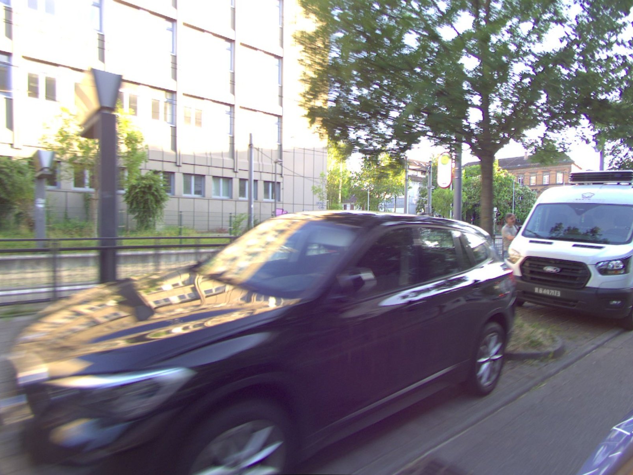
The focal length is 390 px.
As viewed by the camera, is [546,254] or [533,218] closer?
[546,254]

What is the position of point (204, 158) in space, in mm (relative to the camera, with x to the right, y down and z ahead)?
(-7995, -5427, 27722)

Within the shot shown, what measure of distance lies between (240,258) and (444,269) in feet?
6.17

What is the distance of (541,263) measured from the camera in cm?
656

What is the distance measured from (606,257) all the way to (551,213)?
251cm

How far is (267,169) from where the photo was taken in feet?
102

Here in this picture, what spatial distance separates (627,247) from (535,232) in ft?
4.51

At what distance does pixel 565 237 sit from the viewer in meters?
6.86

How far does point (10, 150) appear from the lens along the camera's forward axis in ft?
67.7

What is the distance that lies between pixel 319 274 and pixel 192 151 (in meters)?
25.7

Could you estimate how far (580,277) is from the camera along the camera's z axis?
619 centimetres

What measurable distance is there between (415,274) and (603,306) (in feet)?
13.4

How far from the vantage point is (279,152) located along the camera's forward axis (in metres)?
32.1

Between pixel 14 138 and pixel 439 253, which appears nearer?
pixel 439 253

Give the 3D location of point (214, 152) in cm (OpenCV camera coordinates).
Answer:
(-742, -594, 2834)

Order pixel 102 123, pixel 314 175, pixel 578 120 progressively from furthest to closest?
pixel 314 175 > pixel 102 123 > pixel 578 120

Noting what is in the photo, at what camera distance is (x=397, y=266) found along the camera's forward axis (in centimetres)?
315

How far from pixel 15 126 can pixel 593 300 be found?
25.9m

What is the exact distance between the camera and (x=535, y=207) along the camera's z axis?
7.93 m

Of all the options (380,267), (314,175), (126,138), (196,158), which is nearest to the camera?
(380,267)

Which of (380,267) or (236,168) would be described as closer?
(380,267)

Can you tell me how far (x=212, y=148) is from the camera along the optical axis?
1112 inches

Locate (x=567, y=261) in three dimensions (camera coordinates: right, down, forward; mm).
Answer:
(4001, 366, 6350)
